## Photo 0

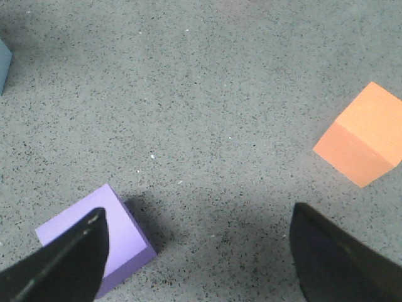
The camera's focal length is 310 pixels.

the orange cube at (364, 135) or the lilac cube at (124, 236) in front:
The lilac cube
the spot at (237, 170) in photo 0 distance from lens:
31.4 centimeters
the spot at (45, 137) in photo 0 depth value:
32.8 centimeters
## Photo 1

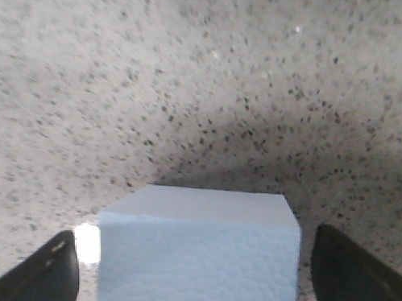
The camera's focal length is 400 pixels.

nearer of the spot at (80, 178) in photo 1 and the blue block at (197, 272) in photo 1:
The blue block at (197, 272) in photo 1
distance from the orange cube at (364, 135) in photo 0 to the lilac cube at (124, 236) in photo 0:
21.1 centimeters
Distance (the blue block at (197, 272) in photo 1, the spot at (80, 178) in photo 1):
8.8 centimeters
